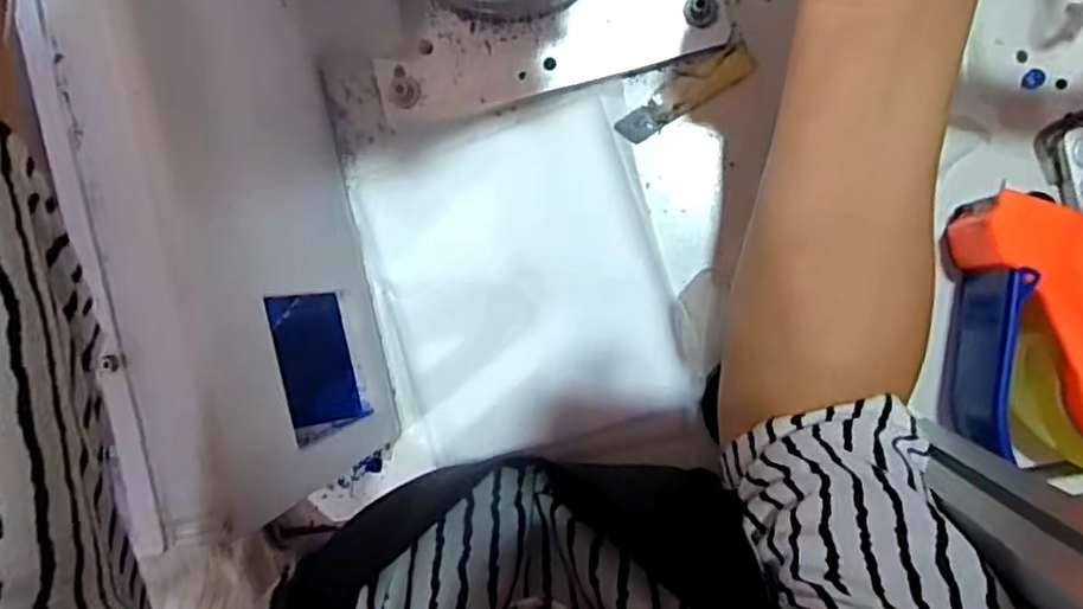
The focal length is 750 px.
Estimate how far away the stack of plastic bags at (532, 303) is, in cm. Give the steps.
Opposite edges: (585, 93), (685, 466)
Real size ≈ 23.0 cm
Size in pixels = √((685 − 585)² + (466 − 93)²) = 386 px
Depth = focal length × real size ÷ size in pixels = 750 × 23.0 ÷ 386 = 44.7 cm
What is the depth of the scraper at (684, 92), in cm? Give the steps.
Opposite edges: (614, 130), (748, 47)
Real size ≈ 9.2 cm
Size in pixels = √((748 − 614)² + (130 − 47)²) = 158 px
Depth = focal length × real size ÷ size in pixels = 750 × 9.2 ÷ 158 = 43.7 cm
